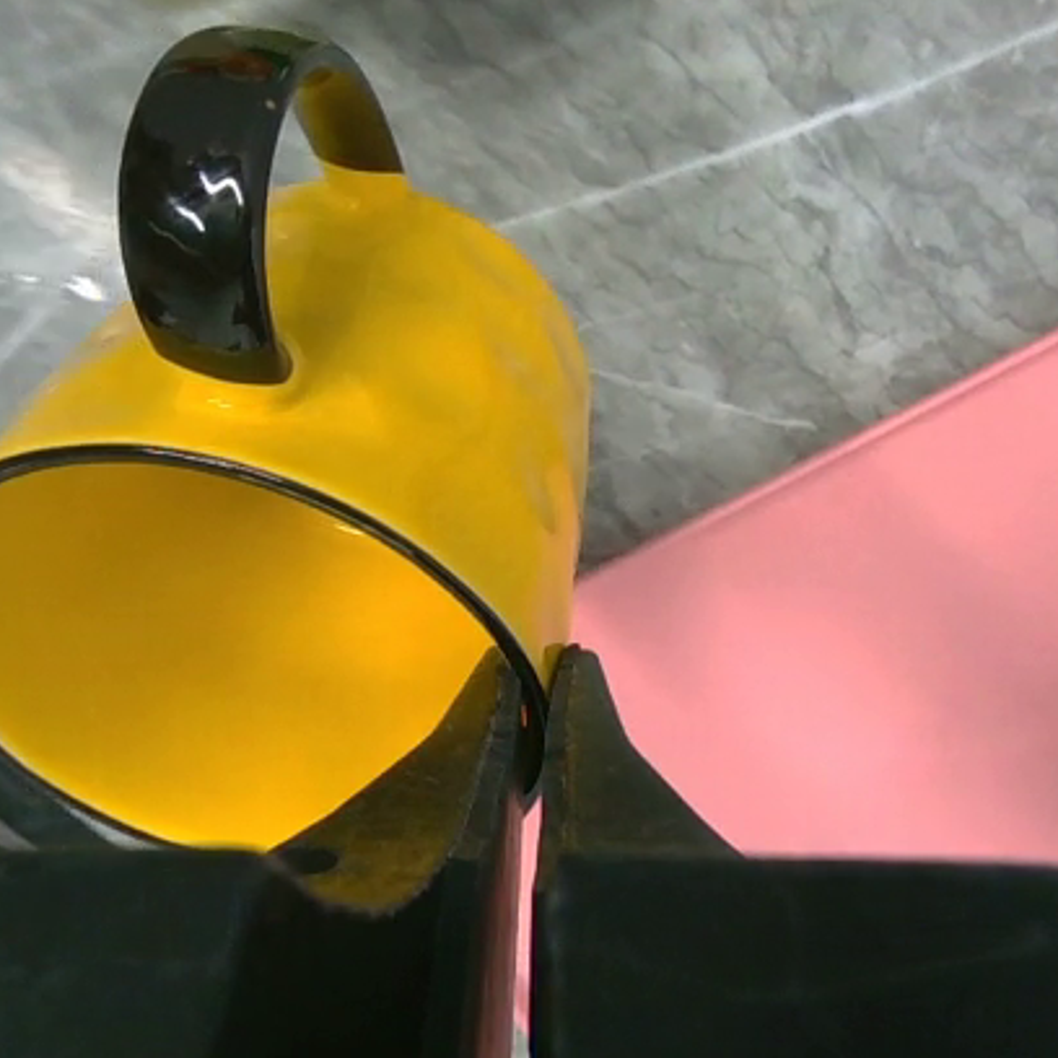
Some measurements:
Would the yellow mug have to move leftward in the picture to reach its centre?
No

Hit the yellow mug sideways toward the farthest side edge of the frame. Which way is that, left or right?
Right

